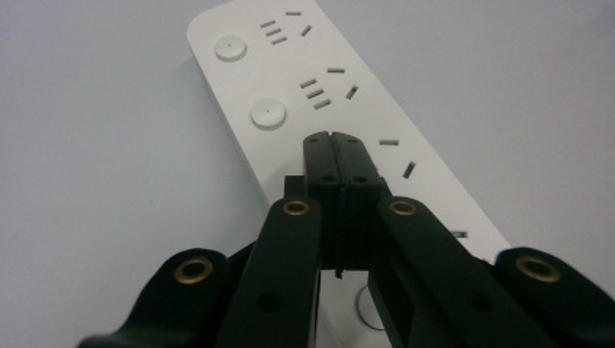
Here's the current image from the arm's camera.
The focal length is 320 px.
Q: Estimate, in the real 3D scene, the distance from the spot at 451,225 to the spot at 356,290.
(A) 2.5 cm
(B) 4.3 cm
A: B
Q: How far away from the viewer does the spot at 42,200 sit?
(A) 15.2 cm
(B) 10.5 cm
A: A
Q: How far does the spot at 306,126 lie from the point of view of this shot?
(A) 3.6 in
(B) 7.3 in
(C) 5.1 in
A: C
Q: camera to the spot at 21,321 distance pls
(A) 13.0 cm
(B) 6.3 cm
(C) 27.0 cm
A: A
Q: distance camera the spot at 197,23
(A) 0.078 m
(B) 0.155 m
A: B
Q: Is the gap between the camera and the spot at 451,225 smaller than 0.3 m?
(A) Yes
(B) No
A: A
